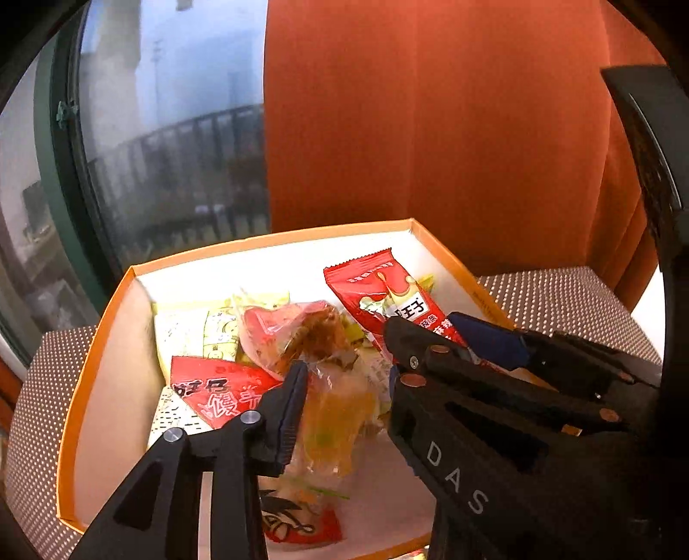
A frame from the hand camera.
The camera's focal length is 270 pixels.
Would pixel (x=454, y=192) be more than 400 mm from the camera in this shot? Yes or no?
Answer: No.
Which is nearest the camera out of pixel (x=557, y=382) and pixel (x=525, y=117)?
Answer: Pixel (x=557, y=382).
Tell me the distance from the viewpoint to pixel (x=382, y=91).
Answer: About 175 mm.
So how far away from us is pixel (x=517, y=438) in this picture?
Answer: About 56 mm.
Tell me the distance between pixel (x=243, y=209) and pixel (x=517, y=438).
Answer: About 437 mm.
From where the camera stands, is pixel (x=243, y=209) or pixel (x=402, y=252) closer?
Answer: Pixel (x=402, y=252).
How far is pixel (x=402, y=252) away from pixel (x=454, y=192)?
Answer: About 95 mm.
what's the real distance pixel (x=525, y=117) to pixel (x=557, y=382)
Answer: About 278 mm.
